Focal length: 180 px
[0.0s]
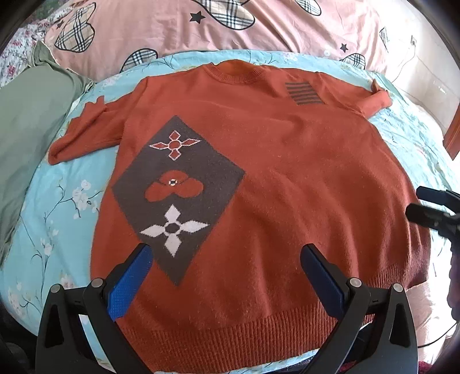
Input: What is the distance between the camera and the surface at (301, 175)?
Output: 21.9 centimeters
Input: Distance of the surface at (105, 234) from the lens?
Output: 16.8 centimeters
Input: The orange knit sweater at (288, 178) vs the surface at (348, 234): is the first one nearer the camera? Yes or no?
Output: No
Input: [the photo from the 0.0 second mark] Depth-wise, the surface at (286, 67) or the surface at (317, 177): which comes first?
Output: The surface at (317, 177)
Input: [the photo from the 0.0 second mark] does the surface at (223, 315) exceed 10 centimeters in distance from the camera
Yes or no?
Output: Yes
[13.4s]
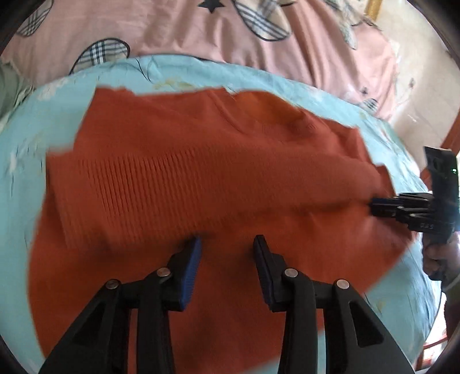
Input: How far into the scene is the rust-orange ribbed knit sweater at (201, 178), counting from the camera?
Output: 12.1 centimeters
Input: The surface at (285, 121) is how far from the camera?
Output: 21.9 centimeters
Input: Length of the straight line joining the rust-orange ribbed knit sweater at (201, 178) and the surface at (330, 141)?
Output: 22.9 centimeters
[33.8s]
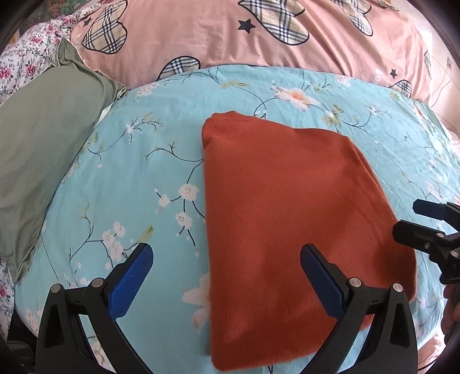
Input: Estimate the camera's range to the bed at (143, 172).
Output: 27.0 centimeters
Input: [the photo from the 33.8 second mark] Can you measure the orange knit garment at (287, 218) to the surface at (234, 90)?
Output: 34.2 centimeters
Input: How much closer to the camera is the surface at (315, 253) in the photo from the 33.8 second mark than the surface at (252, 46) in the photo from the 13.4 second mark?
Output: 17.2 centimeters
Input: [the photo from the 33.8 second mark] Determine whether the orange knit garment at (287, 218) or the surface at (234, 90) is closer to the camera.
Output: The orange knit garment at (287, 218)
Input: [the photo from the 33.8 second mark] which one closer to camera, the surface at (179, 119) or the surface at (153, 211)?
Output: The surface at (153, 211)
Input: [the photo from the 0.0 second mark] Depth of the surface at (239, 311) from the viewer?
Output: 12.9 centimeters
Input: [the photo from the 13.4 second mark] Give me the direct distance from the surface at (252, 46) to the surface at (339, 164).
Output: 29.3 centimeters
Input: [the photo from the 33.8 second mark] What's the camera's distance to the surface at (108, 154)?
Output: 31.0 centimeters
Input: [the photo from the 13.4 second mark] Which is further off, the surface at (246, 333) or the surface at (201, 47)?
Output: The surface at (201, 47)
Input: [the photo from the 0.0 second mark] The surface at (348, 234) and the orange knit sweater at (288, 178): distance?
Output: 10.4 centimeters
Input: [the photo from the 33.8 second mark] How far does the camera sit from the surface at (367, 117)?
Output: 29.9 centimeters
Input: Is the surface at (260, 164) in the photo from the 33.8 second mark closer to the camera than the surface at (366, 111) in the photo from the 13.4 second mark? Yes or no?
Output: Yes
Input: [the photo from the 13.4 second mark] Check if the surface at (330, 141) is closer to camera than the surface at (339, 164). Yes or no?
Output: No
